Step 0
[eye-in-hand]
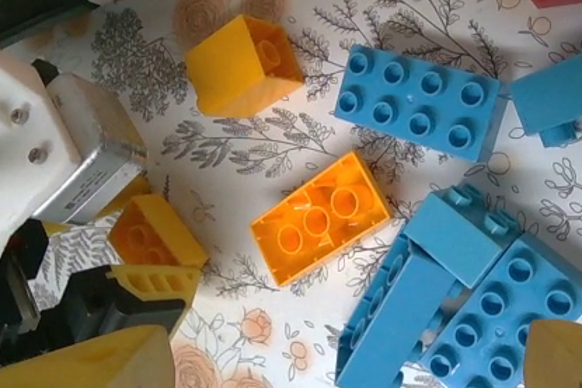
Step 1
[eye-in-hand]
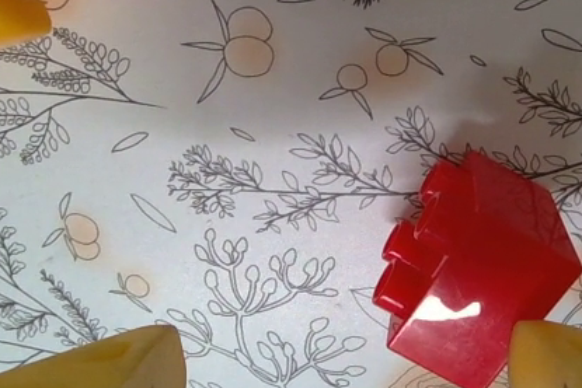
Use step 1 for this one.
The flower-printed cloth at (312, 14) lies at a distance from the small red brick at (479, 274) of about 6 cm.
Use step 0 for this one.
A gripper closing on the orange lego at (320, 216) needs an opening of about 3 cm.
